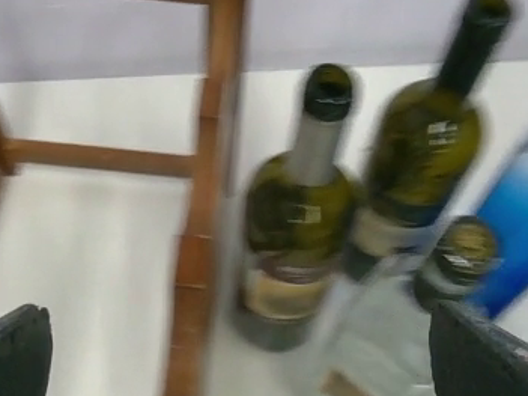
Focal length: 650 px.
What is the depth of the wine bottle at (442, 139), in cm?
41.0
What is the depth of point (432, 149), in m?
0.42
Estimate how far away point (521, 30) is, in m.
0.72
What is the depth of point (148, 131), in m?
0.65
